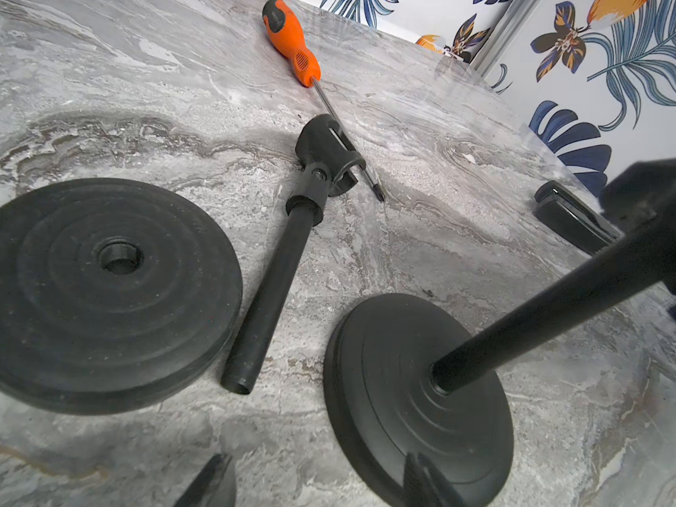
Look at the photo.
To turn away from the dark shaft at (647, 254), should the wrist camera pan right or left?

left

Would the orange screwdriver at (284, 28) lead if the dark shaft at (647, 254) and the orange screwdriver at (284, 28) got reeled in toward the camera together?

no

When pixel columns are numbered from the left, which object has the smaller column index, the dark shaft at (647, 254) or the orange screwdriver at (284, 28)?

the orange screwdriver

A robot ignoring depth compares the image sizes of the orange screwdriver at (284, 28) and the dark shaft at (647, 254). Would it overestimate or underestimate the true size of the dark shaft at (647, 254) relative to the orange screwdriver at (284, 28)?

overestimate

